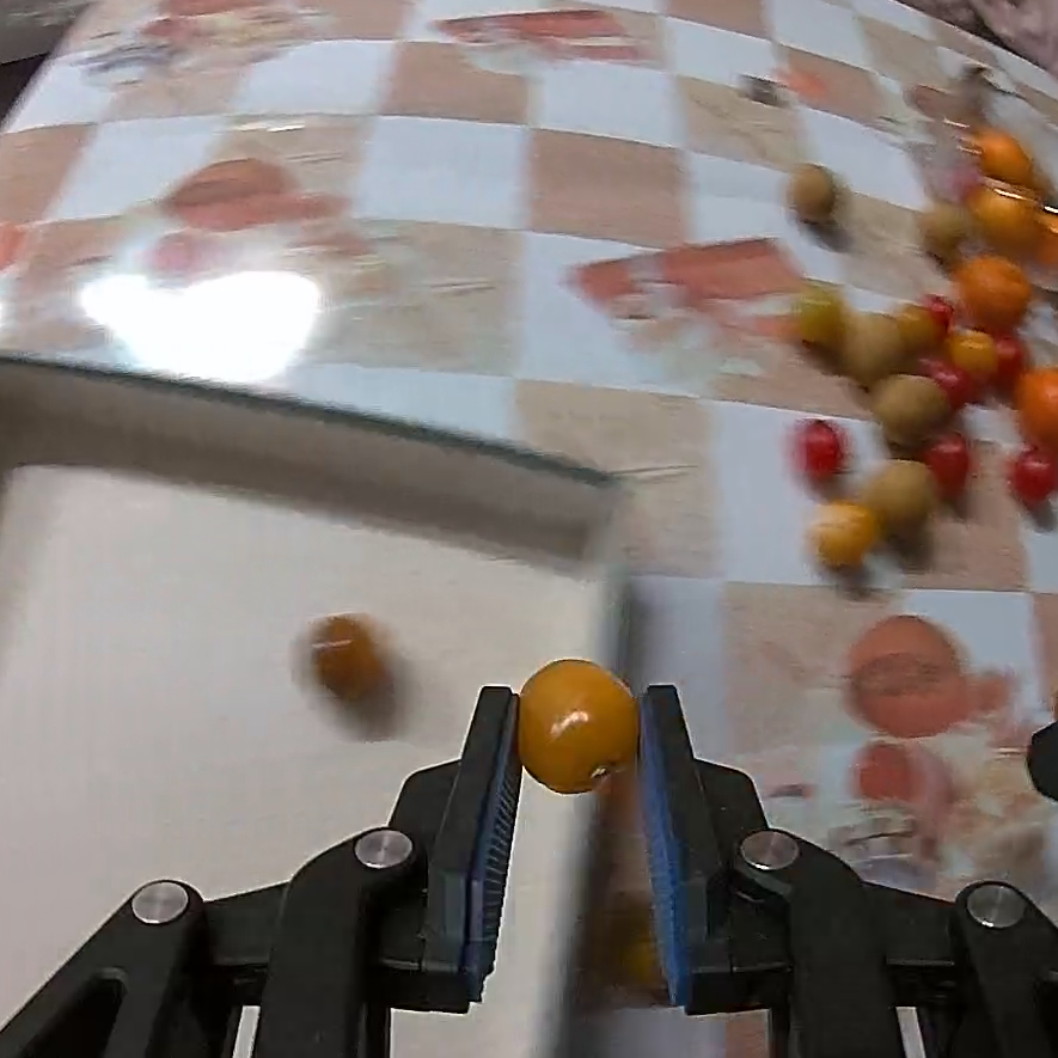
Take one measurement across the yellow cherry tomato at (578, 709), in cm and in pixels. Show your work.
True size ~ 2.2 cm
Edges: (578, 660), (578, 793)
Size in the image = 793 - 660 = 133 px
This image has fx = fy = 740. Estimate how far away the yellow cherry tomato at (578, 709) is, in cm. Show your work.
Depth = focal length * true size / size in the image = 740 * 2.2 / 133 = 12.2 cm
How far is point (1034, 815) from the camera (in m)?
0.212
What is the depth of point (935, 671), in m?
0.225
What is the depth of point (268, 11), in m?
0.286
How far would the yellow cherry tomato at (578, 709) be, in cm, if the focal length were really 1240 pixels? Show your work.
Depth = focal length * true size / size in the image = 1240 * 2.2 / 133 = 20.5 cm
